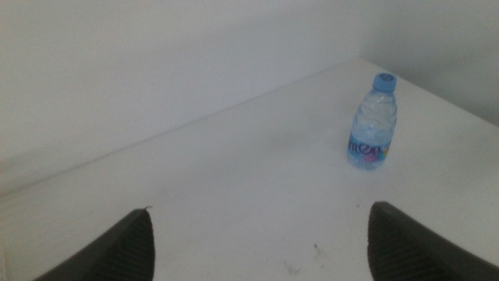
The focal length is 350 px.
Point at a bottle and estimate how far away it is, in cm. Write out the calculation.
Position in the image: (375, 120)
Opposite edges: (363, 168), (386, 73)
Size in pixels = √((386 − 363)² + (168 − 73)²) = 98 px
Actual size ≈ 16.0 cm
Depth = focal length × actual size ÷ size in pixels = 350 × 16.0 ÷ 98 = 57.1 cm
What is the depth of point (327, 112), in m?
0.725
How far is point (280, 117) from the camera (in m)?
0.719
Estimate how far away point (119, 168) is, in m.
0.619
